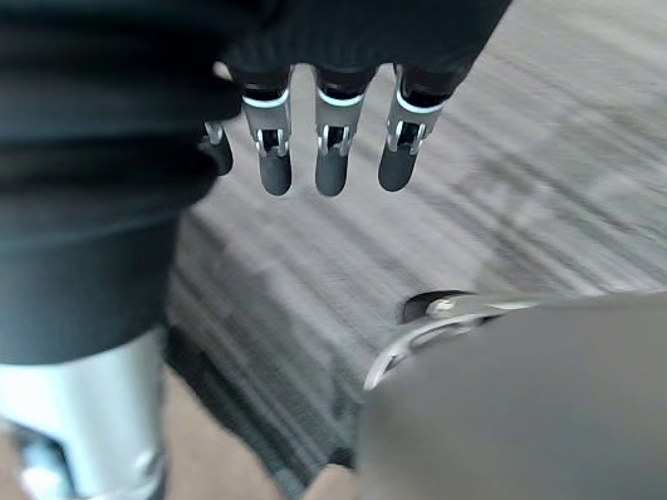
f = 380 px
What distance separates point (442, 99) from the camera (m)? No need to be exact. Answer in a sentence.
In this image, the depth of point (442, 99) is roughly 0.13 m.

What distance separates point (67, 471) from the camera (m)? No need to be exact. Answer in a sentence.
In this image, the depth of point (67, 471) is roughly 0.06 m.

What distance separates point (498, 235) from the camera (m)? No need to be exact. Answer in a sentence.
In this image, the depth of point (498, 235) is roughly 0.61 m.

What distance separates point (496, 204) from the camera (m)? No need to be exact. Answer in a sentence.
In this image, the depth of point (496, 204) is roughly 0.62 m.

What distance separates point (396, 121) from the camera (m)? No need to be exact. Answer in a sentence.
In this image, the depth of point (396, 121) is roughly 0.14 m.

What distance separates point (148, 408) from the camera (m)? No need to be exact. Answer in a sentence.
In this image, the depth of point (148, 408) is roughly 0.07 m.

